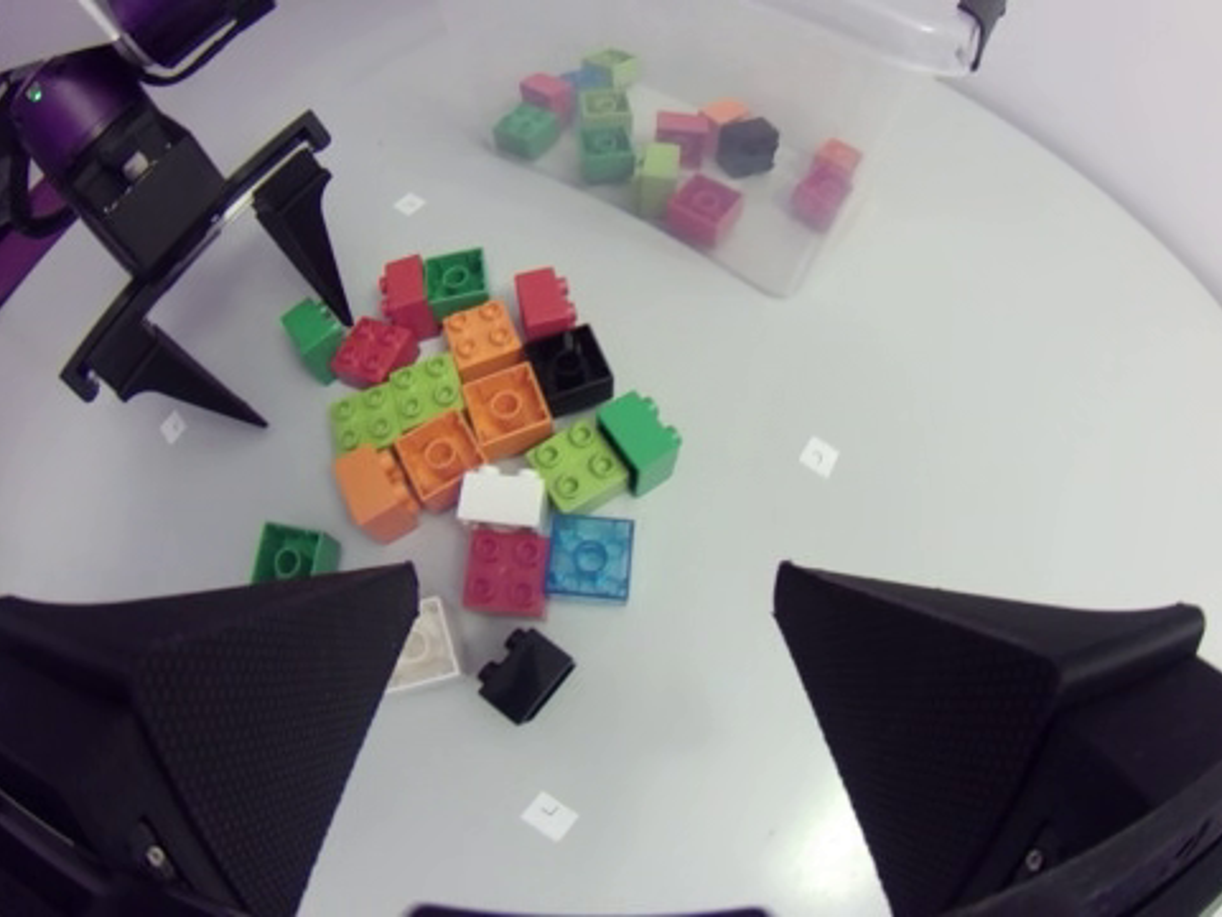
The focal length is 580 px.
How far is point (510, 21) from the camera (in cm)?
23.6
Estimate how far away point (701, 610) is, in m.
0.228
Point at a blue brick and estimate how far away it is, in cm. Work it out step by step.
Pixel: (589, 559)
Endpoints: (548, 554), (632, 563)
Size in the image = sqrt((632 - 548)**2 + (563 - 554)**2) = 84 px
Actual size ~ 3.2 cm
Depth = focal length * actual size / size in the image = 580 * 3.2 / 84 = 22.1 cm
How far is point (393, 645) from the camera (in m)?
0.090
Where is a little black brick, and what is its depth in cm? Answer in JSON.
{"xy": [528, 673], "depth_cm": 18.8}
